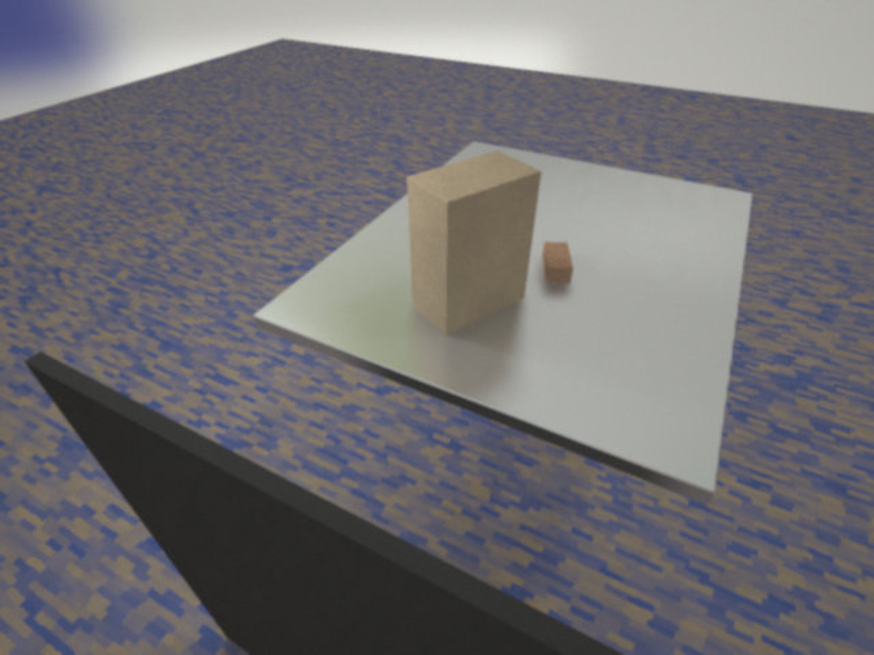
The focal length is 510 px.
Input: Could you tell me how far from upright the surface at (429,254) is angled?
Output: 0°
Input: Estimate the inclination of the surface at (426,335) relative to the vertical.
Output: 90°
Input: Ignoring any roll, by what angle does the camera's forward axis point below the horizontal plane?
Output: 40°
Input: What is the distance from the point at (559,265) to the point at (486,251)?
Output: 8.5 inches
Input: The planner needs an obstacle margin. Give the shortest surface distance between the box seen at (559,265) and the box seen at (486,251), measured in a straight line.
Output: 2.7 inches
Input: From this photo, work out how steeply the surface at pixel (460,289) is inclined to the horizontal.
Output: 90°
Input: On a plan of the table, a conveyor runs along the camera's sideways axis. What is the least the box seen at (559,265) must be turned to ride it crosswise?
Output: 4°
